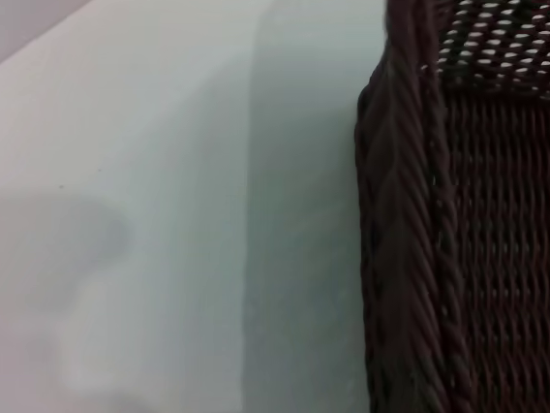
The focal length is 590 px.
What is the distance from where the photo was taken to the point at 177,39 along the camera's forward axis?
0.967 feet

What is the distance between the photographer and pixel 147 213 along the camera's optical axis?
26.1cm

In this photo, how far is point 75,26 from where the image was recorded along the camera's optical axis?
284mm

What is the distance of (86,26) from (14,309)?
13.7 cm

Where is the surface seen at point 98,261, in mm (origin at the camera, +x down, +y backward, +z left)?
(23, -249, 74)

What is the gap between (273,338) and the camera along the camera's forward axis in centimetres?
25.4

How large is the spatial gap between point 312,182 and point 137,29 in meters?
0.11

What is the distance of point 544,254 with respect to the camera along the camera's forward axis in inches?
11.36

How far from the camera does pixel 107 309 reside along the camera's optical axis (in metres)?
0.24

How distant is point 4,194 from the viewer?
9.83 inches

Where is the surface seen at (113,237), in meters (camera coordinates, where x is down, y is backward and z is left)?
(0.013, -0.254, 0.069)

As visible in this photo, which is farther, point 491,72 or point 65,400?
point 491,72

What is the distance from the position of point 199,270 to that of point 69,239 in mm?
56

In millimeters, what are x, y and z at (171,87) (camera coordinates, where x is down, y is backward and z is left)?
(-57, -285, 49)

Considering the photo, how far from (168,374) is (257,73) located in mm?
152

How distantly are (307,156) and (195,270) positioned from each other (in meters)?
0.08

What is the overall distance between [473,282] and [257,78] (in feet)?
0.47

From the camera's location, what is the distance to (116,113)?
274mm

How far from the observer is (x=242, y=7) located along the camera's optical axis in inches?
12.21

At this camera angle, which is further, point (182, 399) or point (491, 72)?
point (491, 72)

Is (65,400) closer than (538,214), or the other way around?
(65,400)
